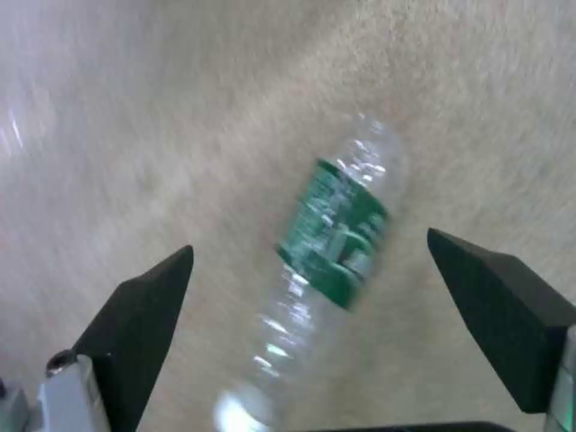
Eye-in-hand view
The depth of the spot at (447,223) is 0.223 meters.
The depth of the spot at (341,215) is 0.209 meters.
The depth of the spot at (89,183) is 0.291 meters.
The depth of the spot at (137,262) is 0.266 meters.
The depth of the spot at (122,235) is 0.274 meters.
